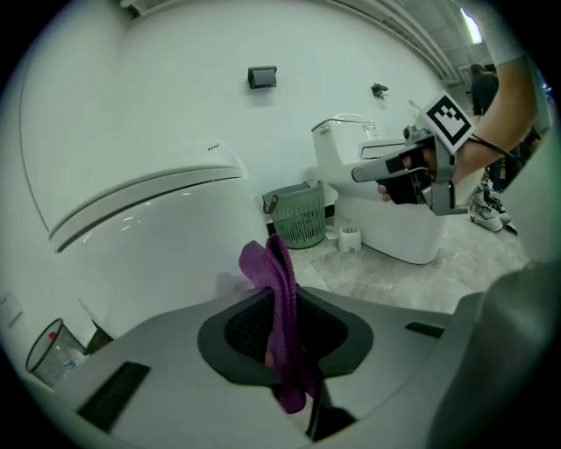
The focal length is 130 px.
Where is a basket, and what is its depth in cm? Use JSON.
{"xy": [296, 210], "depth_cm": 61.8}
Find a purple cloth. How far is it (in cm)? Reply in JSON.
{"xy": [267, 267], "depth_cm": 10.1}
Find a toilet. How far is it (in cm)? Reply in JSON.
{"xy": [345, 138], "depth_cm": 54.5}
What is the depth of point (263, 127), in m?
0.741
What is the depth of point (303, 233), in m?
0.678
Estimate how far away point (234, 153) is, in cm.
43.3
